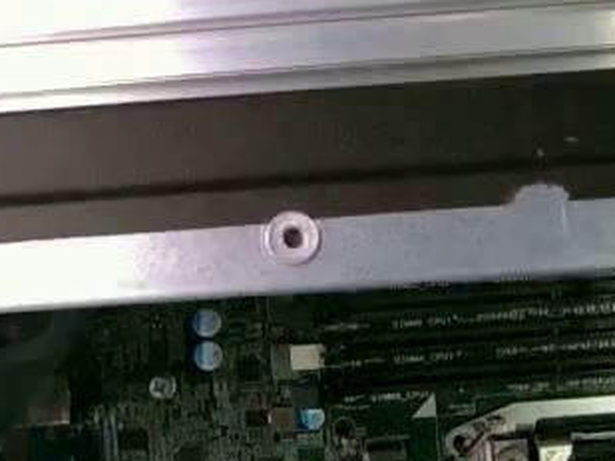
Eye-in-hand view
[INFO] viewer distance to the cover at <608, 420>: 8.5 in
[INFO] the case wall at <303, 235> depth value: 2.9 in
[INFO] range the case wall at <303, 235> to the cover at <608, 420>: 6.8 in
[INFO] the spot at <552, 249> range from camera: 2.8 in
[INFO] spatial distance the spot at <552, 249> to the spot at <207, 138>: 1.3 in
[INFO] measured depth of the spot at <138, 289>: 2.9 in
